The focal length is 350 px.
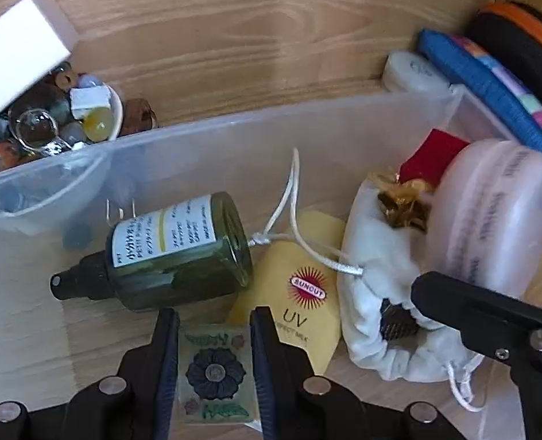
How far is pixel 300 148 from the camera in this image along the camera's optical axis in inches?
6.19

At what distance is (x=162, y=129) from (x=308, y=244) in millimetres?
78

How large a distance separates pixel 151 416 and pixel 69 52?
13.4cm

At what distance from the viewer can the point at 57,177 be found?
0.396ft

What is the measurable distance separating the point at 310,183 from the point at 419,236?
2.55 inches

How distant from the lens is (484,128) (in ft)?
0.579

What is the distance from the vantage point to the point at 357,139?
17.1 cm

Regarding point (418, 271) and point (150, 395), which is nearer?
point (150, 395)

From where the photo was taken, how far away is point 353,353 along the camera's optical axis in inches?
5.49

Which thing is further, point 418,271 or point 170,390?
point 418,271

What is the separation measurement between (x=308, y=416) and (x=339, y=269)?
0.062 m

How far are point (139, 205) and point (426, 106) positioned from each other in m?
0.160

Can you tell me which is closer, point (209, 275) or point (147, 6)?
point (209, 275)

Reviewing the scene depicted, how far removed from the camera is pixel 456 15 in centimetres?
29.3

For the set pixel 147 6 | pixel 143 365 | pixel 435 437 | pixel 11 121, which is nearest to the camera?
pixel 435 437

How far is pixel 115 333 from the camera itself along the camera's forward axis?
14.8cm

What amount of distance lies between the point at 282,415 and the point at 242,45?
23.5cm

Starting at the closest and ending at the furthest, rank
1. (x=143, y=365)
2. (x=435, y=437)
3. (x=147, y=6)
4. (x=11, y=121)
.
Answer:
(x=435, y=437)
(x=143, y=365)
(x=11, y=121)
(x=147, y=6)

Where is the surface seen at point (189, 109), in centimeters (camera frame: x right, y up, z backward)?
(-5.9, 8.2, -24.8)

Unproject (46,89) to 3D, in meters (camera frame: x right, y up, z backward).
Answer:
(-0.109, 0.067, -0.141)

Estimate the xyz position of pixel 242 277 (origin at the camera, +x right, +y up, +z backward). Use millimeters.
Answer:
(-11, -22, -135)

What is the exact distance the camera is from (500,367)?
164 mm

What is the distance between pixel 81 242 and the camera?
15.8cm
